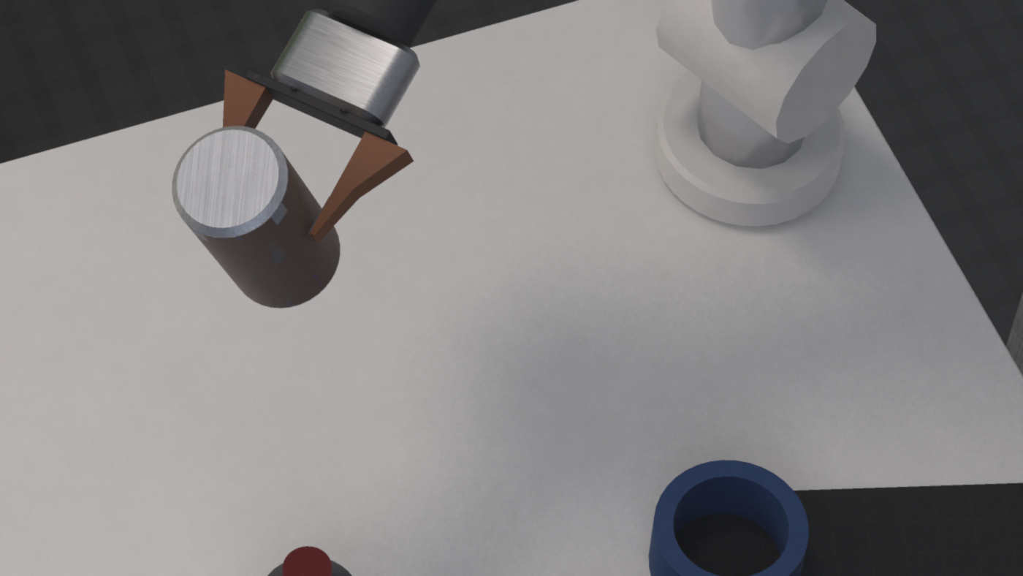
(1) I'd like the distance from the camera to the spot at (x=793, y=210). In m, please. Number only.
Solution: 2.08
(2) What's the as-the-crow-flies distance from the can at (x=254, y=216) to the spot at (x=659, y=23), in m? Number only.
Solution: 0.52
(3) Measured from the camera, is the can at (x=254, y=216) farther than the spot at (x=828, y=132)? Answer yes or no.
Solution: no
(4) From this vantage point, how far off is the spot at (x=291, y=44), in m? Number only.
Solution: 1.66
(5) Which of the spot at (x=190, y=65) and the spot at (x=932, y=235) is the camera farther from?
Solution: spot at (x=190, y=65)
(6) From where this photo was taken, how far away is the spot at (x=659, y=23), in m? Number only.
Solution: 2.01
(7) At what distance from the camera does the spot at (x=161, y=374) appear, in m? Number only.
Solution: 2.00
(8) Any idea how far the spot at (x=793, y=210) is from the spot at (x=291, y=44), in m? Number only.
Solution: 0.54
